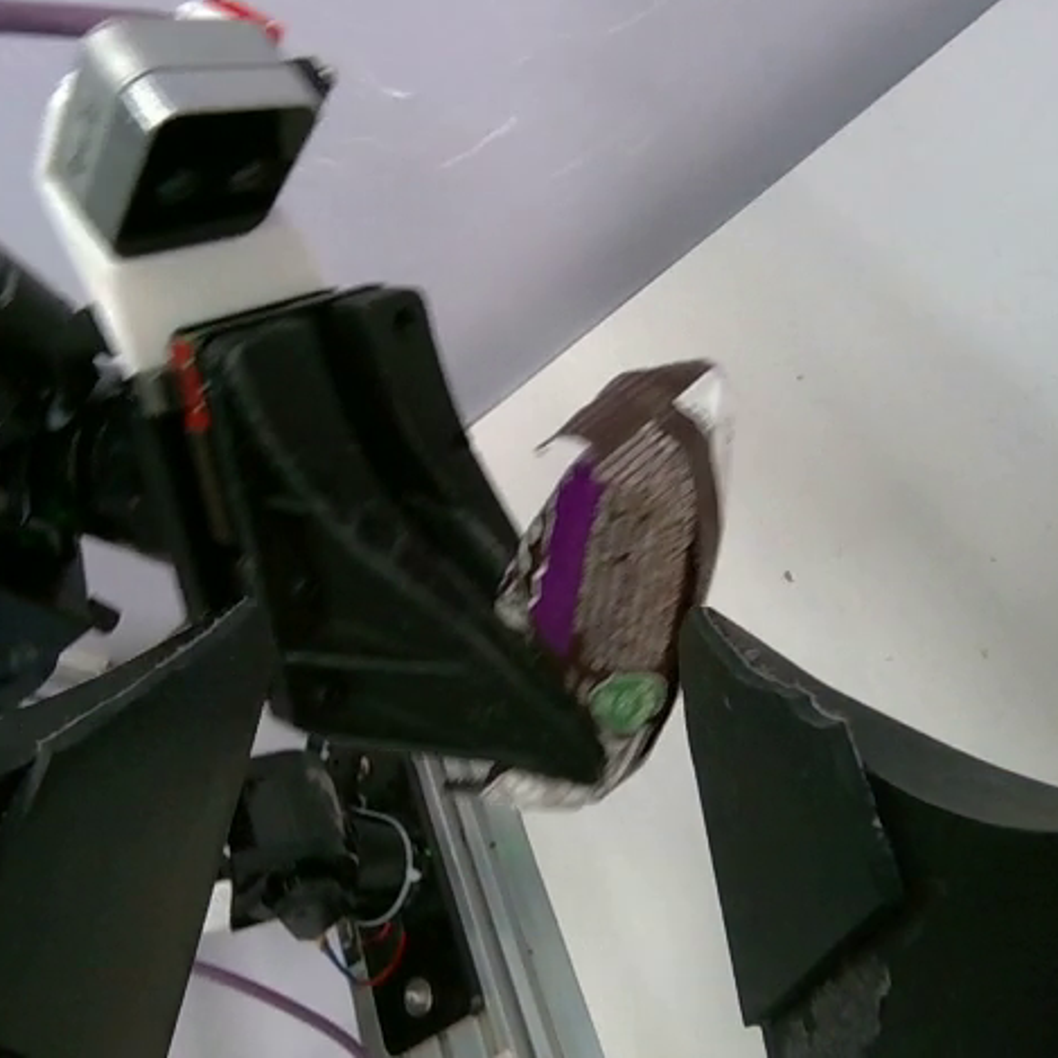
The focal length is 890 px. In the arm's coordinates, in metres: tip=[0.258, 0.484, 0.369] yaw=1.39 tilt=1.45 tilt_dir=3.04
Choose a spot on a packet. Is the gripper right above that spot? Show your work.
Packet: pixel (612, 562)
Where the gripper would land: (609, 709)
Error right in the picture ≈ 0.015 m
Error up in the picture ≈ 0.018 m
Picture right, in the arm's axes = (cos(yaw), sin(yaw)) = (cos(1.39), sin(1.39)) = (0.180, 0.984)
Picture up, in the arm's axes = (-sin(yaw), cos(yaw)) = (-0.984, 0.180)
Move = error right * picture right + error up * picture up = 0.015 * (0.180, 0.984) + 0.018 * (-0.984, 0.180) = (-0.015, 0.018) m
Goal = tip + move = (0.258, 0.484) + (-0.015, 0.018) = (0.243, 0.502) m
Length of the move = sqrt((-0.015)^2 + 0.018^2) = 0.023 m
Lined up (within 0.02 m)? 0.023 >= 0.02, so no
